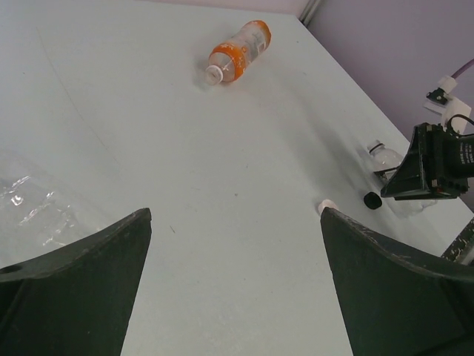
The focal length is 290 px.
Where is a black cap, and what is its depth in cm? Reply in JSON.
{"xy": [372, 200], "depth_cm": 49.9}
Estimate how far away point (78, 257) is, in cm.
8.5
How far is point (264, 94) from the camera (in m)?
0.563
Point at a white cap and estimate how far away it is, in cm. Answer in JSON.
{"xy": [215, 76], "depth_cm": 48.3}
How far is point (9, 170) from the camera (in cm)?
30.2
